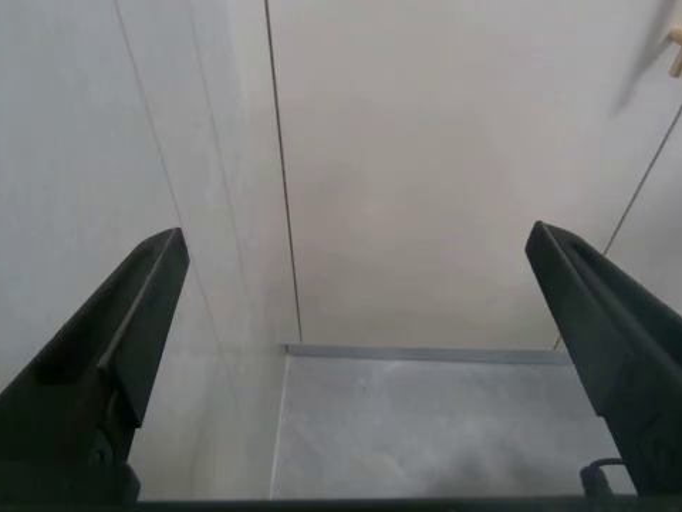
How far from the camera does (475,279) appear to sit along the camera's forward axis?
0.576 m

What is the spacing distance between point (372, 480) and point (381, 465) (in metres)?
0.024

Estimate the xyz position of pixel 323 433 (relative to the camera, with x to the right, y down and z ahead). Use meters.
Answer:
(-0.028, 0.274, 0.716)

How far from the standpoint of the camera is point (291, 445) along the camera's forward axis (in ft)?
2.307

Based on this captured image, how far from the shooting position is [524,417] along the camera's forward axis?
736 mm

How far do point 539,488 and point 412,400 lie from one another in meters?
0.216

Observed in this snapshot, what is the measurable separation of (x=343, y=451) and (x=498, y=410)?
25.5 cm

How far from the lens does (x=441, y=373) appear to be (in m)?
0.785

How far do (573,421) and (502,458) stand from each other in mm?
136

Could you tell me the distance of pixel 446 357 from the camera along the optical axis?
798 mm

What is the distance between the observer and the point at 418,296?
0.601 meters

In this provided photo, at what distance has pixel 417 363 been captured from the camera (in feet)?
2.619

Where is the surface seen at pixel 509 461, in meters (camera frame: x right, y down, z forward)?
(0.249, 0.305, 0.690)

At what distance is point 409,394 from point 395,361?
0.206 feet

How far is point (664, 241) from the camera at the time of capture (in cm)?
55.3

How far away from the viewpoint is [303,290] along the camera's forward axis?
1.965 ft

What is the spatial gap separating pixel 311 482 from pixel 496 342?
13.31 inches

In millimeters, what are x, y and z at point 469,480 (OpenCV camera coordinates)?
(186, 325, 674)
